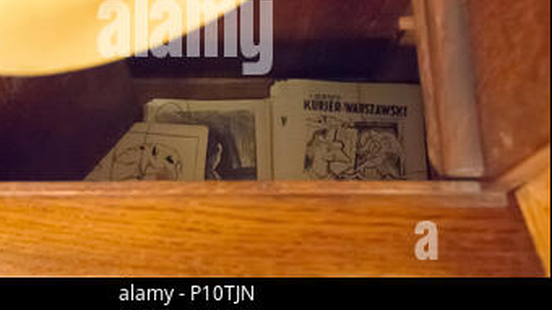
(1) The stack of newspaper @ (278, 135) — depth (m)?
Solution: 1.73 meters
(2) Distance from camera to the newspaper @ (348, 130): does it exceed 1 meter? Reply YES or NO.
Solution: YES
(3) If I drew a straight line from the newspaper @ (348, 130) to the stack of newspaper @ (278, 135), how long would it be (m)?
Solution: 0.13 meters
(4) Need the farther of point (336, 219) and point (252, 129) from the camera.
Solution: Point (252, 129)
(5) From where this photo was taken, how far away is point (439, 78) (m)?
Solution: 1.34 meters
(6) distance from camera to point (239, 151) (m)?
Solution: 1.74 meters
(7) How far apart, point to point, are point (239, 151) and point (336, 219) (m)?
Solution: 0.47 meters
